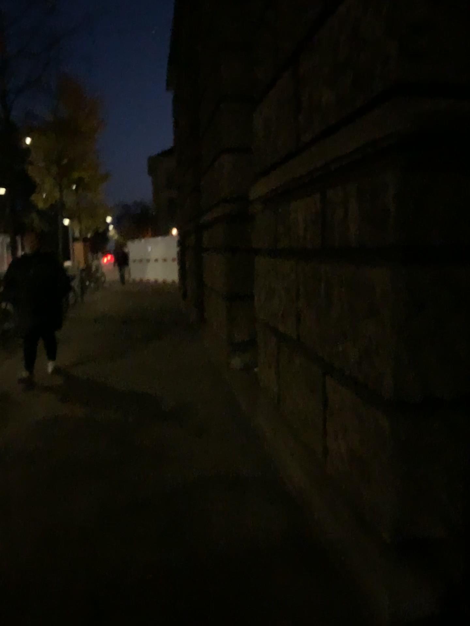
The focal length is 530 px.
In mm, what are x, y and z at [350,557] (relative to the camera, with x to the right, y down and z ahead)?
(461, 999, 2084)

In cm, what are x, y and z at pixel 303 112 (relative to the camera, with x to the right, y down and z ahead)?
(33, -93, 252)

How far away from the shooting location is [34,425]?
4.12 metres

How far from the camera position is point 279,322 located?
324 centimetres

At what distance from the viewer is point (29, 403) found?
473cm

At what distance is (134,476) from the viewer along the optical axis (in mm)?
3117

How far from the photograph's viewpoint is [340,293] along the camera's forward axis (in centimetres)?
219

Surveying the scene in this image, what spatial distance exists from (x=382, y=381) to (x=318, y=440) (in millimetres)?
858

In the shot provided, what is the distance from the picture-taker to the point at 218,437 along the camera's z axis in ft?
12.1

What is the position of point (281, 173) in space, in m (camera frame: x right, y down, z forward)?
(0.25, -0.69, 2.74)

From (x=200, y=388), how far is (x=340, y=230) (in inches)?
120

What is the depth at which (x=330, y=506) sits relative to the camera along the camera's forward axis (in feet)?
7.78

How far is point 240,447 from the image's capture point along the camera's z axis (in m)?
3.51

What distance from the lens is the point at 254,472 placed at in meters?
3.13

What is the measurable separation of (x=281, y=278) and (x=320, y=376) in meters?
0.88
